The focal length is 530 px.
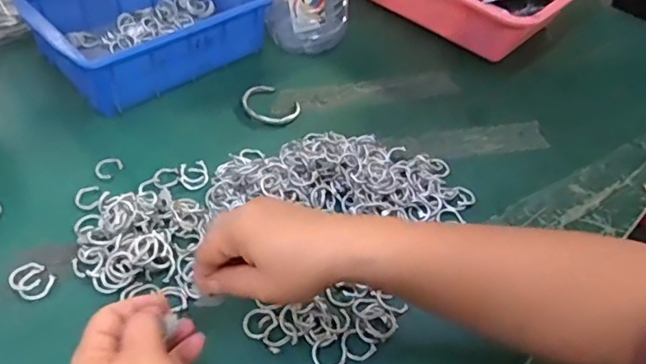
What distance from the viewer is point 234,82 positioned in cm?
62.6

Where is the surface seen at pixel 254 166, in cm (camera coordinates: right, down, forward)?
(-6.2, -1.4, 47.7)

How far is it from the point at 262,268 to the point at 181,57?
33.4 centimetres

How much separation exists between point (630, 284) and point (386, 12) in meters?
0.532

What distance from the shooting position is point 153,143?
540 millimetres

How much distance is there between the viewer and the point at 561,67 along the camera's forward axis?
741mm

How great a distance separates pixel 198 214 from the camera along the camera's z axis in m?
0.463

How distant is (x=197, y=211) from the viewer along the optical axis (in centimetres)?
46.4

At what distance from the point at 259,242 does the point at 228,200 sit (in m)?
0.158

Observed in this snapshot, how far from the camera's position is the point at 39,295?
15.89 inches

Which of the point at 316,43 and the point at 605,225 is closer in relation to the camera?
the point at 605,225

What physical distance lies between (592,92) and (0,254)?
0.714 m

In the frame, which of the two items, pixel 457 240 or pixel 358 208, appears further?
pixel 358 208

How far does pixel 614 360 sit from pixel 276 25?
1.722 feet

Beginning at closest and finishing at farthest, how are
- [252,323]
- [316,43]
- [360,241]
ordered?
[360,241] < [252,323] < [316,43]

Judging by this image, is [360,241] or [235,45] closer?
[360,241]

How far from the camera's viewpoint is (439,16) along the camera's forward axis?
67.2cm

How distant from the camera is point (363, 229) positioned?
32.8 centimetres

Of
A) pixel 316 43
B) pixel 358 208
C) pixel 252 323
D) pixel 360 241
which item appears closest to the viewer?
pixel 360 241

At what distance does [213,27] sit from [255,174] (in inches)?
8.03

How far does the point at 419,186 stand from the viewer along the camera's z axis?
1.683 ft

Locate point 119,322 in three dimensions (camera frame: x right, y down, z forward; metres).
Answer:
(-0.128, 0.088, 0.325)

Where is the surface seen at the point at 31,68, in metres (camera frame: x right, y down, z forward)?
(-0.333, -0.130, 0.596)
